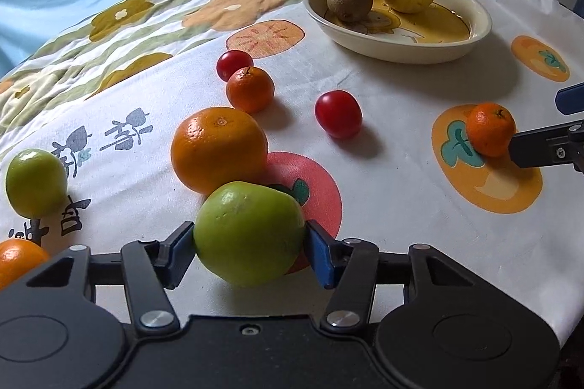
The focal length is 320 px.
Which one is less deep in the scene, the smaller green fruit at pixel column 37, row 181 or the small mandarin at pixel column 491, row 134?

The small mandarin

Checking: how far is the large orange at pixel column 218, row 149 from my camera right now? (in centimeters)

~17.0 cm

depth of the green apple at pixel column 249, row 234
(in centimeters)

~12.1 cm

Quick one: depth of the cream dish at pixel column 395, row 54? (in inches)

~8.9 in

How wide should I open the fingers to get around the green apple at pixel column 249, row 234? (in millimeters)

~48 mm

